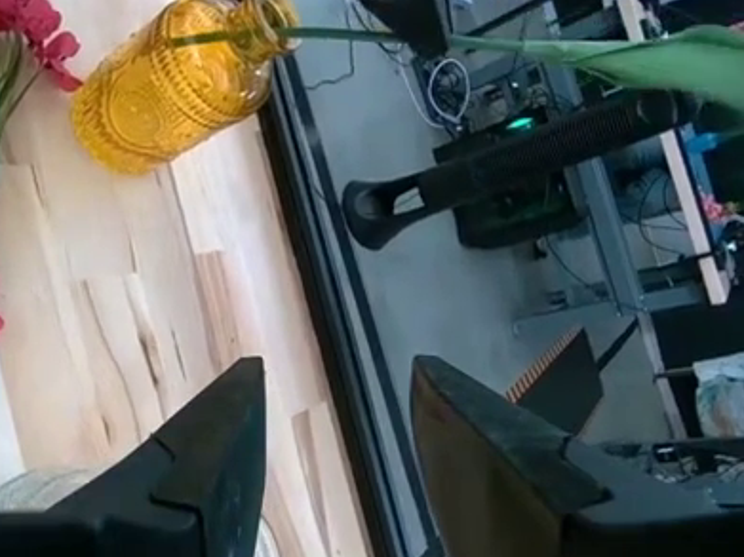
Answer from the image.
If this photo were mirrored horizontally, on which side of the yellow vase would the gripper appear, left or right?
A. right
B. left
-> B
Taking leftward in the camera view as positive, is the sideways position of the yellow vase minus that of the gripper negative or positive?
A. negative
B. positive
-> B
